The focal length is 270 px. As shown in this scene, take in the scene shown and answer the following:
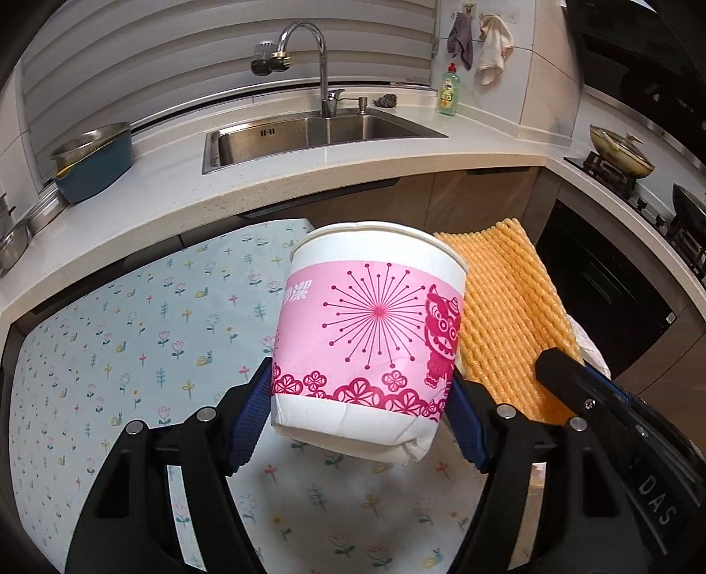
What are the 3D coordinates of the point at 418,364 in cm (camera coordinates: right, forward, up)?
(2.2, 8.9, -2.6)

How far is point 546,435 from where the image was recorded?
2.40 inches

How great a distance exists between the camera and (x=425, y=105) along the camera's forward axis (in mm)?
960

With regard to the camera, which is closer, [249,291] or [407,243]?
[407,243]

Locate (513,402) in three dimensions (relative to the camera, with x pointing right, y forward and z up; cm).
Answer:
(7.5, 10.3, -5.4)

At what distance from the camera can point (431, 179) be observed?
1.746 feet

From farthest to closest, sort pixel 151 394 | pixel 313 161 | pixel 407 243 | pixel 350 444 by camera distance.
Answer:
pixel 313 161, pixel 151 394, pixel 407 243, pixel 350 444

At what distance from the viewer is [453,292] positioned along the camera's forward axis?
107mm

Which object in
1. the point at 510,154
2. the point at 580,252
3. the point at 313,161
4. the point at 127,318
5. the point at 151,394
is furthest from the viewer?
the point at 580,252

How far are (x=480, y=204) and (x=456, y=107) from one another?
1.565ft

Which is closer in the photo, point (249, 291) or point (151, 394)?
point (151, 394)

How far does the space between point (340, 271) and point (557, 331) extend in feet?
0.358

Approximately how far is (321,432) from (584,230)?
0.957m

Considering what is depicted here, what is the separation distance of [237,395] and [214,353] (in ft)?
0.633

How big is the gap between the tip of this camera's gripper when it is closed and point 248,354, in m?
0.159

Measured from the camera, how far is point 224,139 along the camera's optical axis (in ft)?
2.147

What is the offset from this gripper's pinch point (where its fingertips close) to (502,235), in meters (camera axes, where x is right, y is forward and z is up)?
(0.090, 0.014, 0.066)

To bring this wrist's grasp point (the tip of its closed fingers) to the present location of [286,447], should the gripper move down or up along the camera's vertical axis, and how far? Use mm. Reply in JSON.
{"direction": "down", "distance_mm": 95}

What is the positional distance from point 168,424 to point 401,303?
24.6 cm

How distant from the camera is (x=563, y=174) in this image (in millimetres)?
613

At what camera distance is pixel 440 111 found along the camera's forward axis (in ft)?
2.798

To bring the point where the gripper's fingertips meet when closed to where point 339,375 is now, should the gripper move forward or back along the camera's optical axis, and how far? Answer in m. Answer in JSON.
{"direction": "back", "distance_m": 0.044}

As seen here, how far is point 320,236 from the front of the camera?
118mm

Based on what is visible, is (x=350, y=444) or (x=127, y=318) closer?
(x=350, y=444)

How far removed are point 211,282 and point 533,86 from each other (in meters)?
1.084

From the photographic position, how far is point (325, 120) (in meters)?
0.750

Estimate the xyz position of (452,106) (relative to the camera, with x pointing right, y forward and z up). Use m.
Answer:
(0.369, 0.813, 0.679)
